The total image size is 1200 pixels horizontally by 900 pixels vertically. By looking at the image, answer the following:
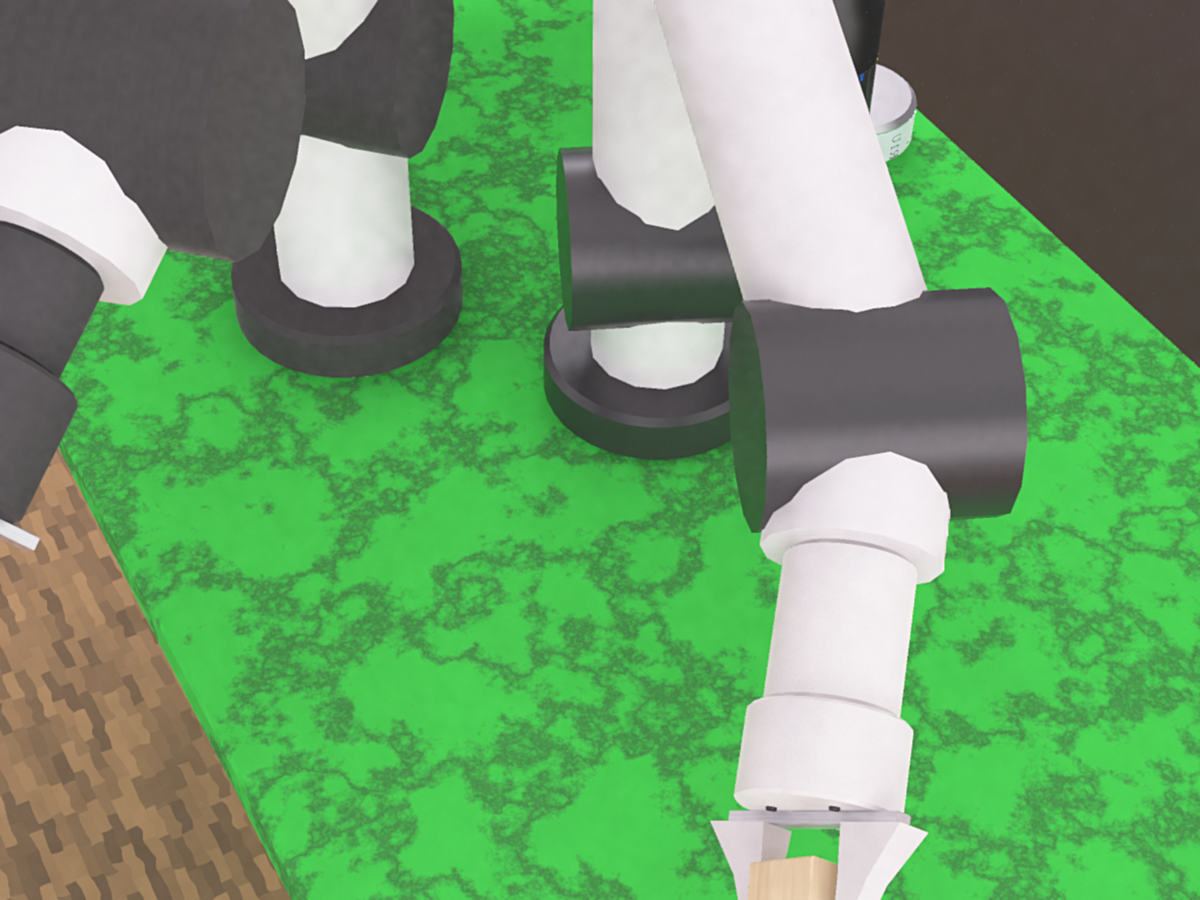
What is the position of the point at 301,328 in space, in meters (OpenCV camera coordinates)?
(-0.180, -0.073, 1.226)

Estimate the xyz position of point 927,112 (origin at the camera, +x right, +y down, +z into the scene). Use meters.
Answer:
(0.308, -0.317, 1.909)

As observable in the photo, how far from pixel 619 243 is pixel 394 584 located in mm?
227

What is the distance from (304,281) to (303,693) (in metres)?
0.280

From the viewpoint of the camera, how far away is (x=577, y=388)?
1.194 metres

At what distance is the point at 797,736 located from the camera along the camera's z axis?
827 millimetres

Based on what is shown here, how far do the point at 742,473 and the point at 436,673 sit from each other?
248 mm

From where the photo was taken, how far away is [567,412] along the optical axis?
1205 millimetres

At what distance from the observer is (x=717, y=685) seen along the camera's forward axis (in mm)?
1087

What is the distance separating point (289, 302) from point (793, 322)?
460 mm

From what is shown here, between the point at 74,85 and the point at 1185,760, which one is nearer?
the point at 74,85

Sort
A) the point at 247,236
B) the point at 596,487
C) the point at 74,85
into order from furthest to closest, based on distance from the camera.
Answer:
1. the point at 596,487
2. the point at 247,236
3. the point at 74,85

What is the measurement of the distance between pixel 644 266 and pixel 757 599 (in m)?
0.195

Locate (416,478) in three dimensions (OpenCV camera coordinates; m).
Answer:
(-0.107, 0.017, 1.189)

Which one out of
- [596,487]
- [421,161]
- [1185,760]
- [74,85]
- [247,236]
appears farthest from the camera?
[421,161]

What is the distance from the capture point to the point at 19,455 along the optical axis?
2.500 feet

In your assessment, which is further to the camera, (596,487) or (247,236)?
(596,487)

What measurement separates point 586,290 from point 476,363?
159 mm

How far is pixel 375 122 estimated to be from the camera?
1.114 m

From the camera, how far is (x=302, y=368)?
124.1cm

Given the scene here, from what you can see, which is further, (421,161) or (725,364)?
(421,161)

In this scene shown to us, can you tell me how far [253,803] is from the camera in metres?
1.031

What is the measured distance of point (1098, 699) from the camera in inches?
42.72
